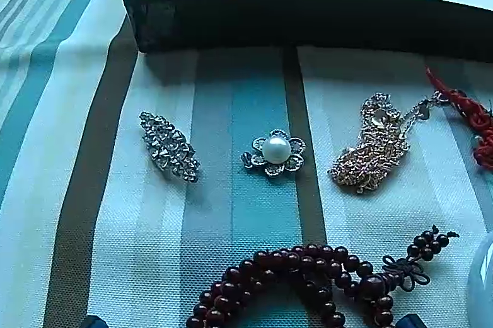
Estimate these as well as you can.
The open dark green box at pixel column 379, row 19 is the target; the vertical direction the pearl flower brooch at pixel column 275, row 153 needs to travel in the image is up.
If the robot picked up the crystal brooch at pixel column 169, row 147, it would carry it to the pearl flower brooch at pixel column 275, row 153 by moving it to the right in the frame.
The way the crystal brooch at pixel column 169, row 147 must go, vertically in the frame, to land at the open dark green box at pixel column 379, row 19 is up.
